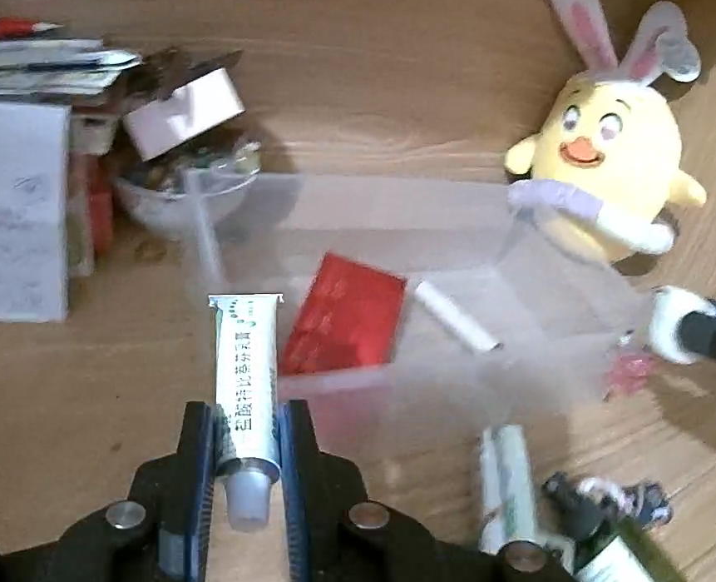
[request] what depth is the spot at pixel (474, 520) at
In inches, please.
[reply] 9.2
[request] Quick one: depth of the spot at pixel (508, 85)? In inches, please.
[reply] 18.5
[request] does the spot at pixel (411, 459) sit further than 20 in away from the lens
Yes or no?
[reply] no
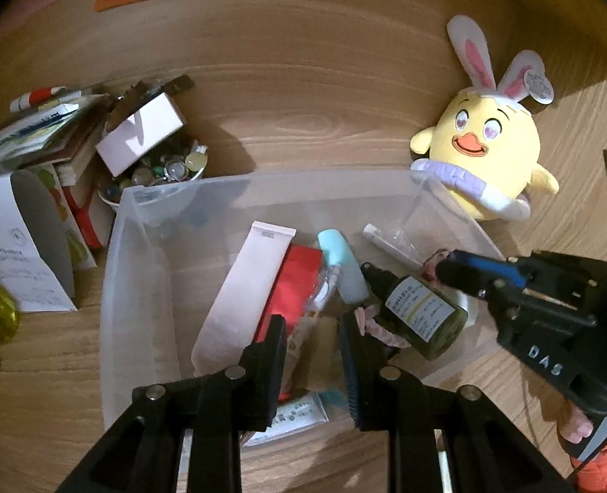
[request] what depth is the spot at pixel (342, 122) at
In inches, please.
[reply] 12.0
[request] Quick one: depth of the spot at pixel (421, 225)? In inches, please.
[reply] 9.7
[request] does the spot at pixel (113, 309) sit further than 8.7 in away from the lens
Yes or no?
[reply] no
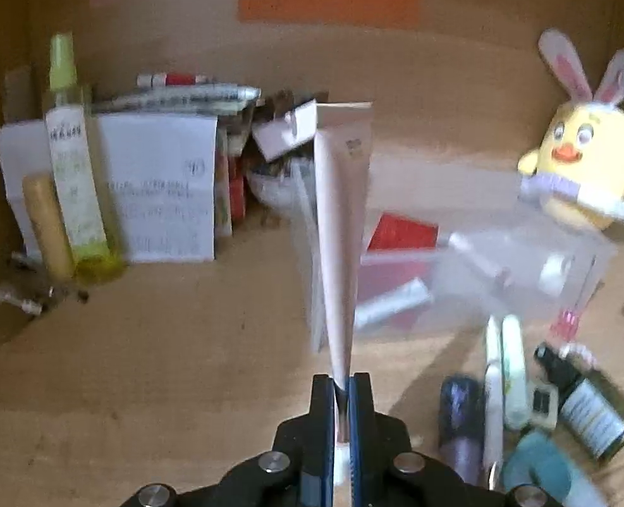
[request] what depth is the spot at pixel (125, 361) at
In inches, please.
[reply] 9.7
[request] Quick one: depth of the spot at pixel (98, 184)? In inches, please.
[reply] 11.4
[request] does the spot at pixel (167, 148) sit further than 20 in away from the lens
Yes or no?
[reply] no
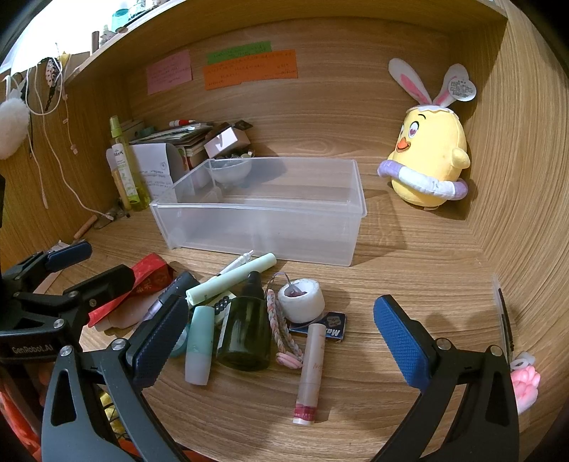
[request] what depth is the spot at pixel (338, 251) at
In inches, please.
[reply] 9.1
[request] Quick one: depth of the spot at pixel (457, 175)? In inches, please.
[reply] 9.5
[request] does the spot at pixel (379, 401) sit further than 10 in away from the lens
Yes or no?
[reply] no
